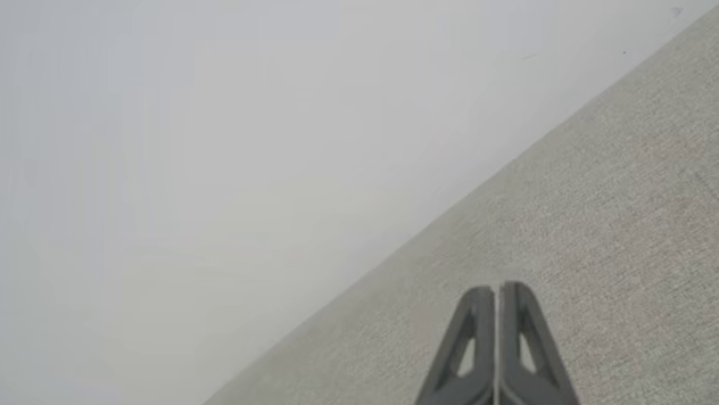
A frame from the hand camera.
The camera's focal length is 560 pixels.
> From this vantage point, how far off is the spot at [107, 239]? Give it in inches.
Around 26.3in.
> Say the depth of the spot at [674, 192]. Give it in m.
Roughly 0.254m from the viewpoint.
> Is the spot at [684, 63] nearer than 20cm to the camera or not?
No.
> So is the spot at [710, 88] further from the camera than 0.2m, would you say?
Yes.
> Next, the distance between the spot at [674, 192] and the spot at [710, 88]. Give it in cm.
I'd say 8.1cm.
